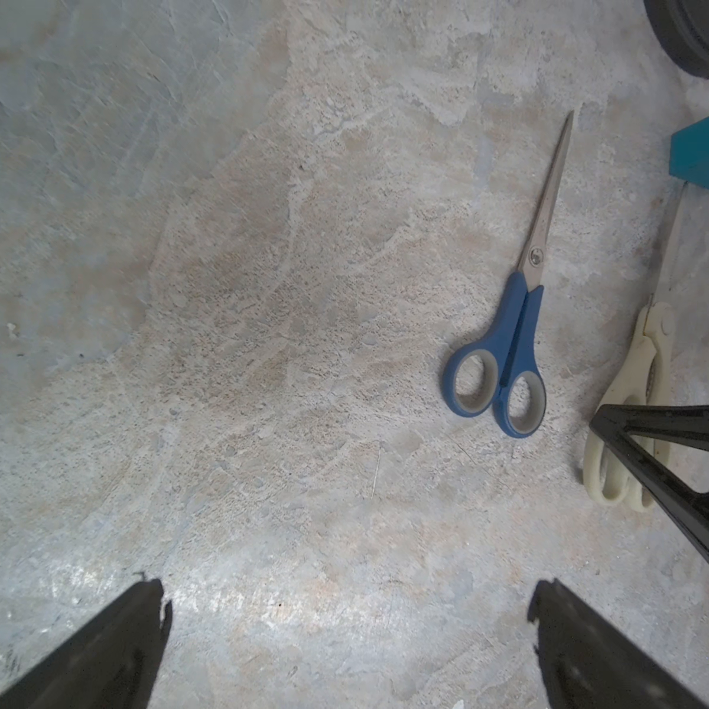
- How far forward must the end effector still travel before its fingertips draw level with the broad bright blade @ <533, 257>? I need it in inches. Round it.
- Close to 6 in.
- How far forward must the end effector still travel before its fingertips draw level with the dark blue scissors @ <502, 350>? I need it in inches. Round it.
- Close to 5 in.
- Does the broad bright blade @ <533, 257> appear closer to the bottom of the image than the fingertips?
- No.
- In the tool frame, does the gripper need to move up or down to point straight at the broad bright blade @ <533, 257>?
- Move the gripper up.
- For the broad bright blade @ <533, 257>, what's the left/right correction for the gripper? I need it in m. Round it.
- Estimate: 0.10 m to the right.
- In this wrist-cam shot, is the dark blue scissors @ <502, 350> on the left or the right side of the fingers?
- Hmm, right.
